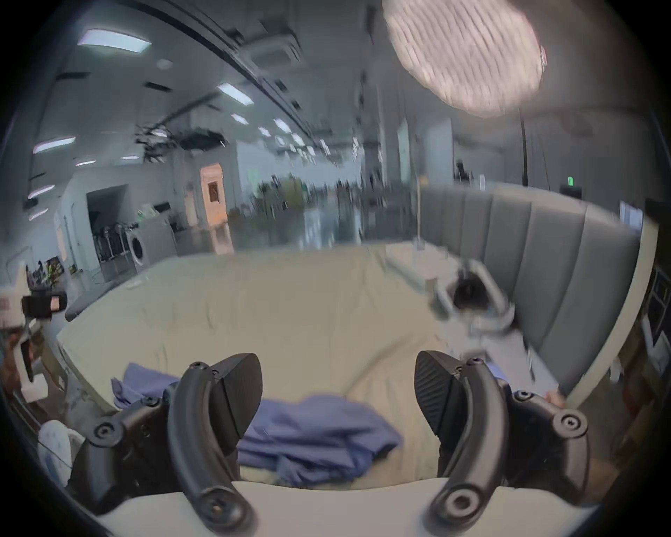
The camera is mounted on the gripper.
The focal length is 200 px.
Can you see a crumpled shirt? Yes or no?
yes
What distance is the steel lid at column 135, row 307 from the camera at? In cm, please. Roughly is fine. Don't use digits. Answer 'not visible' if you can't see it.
not visible
Which is nearer to us in this shot, point column 314, row 111 or point column 372, row 269?
point column 372, row 269
